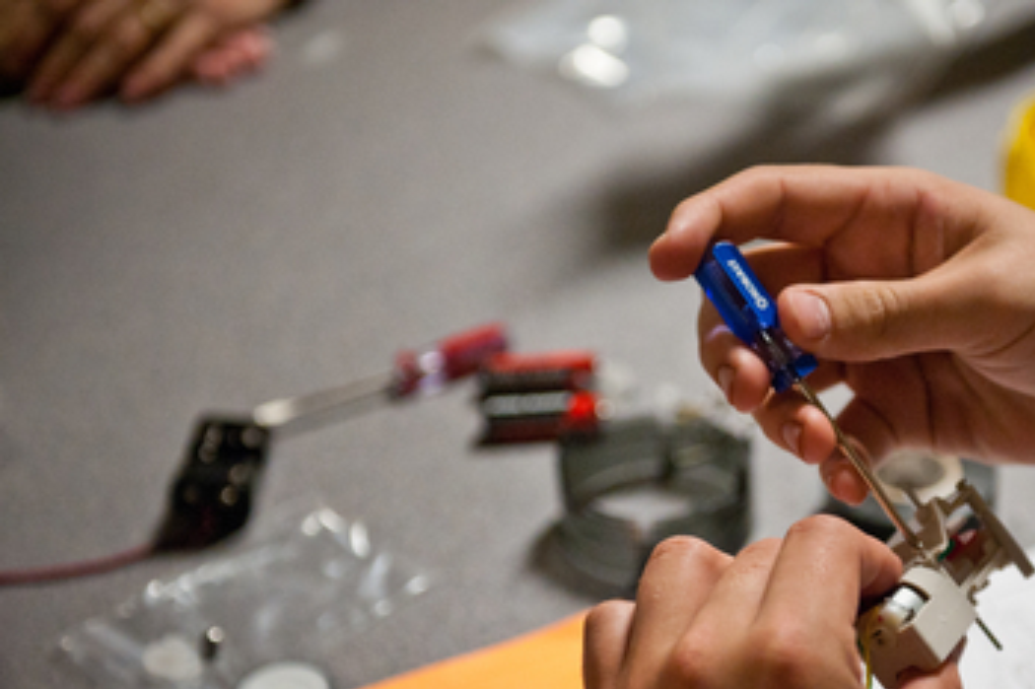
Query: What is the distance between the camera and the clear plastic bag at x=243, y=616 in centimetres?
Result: Approx. 56.2 cm
